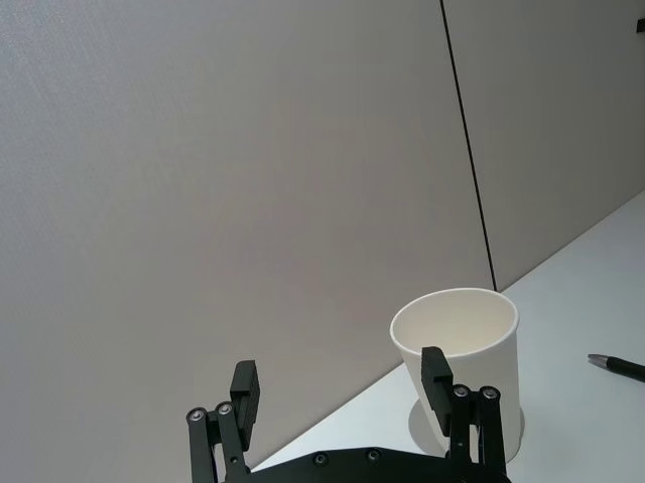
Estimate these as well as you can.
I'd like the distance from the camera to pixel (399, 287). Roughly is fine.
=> 41 centimetres
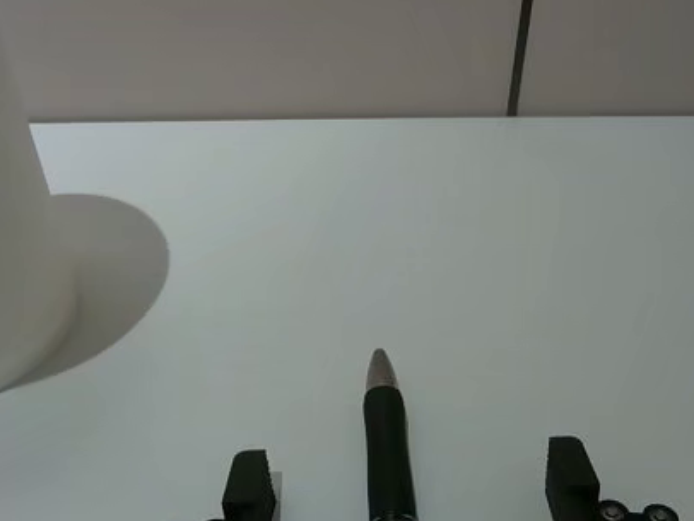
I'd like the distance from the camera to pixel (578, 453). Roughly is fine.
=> 16 centimetres
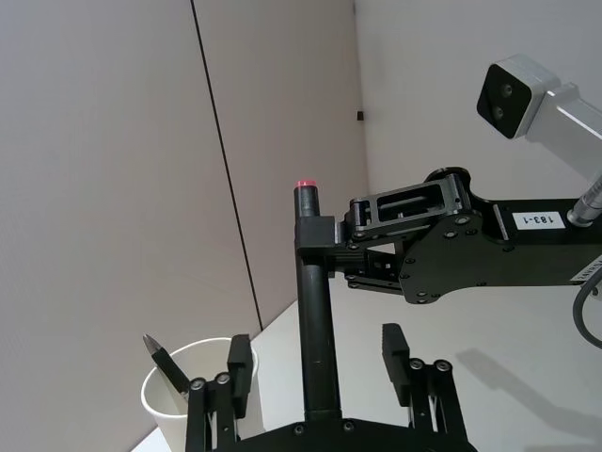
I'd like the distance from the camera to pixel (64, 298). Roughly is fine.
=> 30 centimetres
